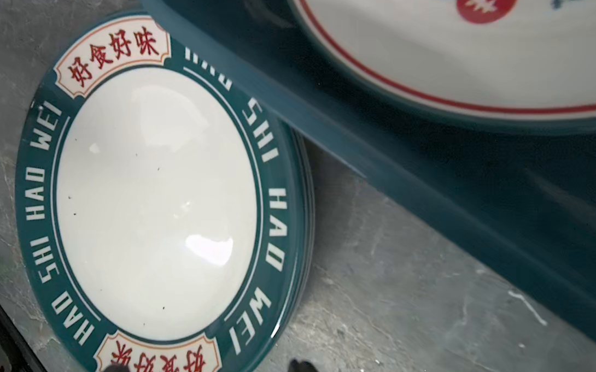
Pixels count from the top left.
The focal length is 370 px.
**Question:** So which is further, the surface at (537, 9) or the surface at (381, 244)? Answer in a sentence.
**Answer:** Out of the surface at (537, 9) and the surface at (381, 244), the one further from the camera is the surface at (381, 244).

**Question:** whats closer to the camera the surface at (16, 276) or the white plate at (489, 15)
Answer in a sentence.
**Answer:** Between the surface at (16, 276) and the white plate at (489, 15), the one more in the foreground is the white plate at (489, 15).

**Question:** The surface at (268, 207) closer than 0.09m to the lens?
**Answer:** No

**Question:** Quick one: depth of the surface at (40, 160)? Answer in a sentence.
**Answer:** The camera depth at the surface at (40, 160) is 0.214m.

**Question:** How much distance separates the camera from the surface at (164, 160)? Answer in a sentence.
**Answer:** The image puts the surface at (164, 160) at a depth of 0.199m.

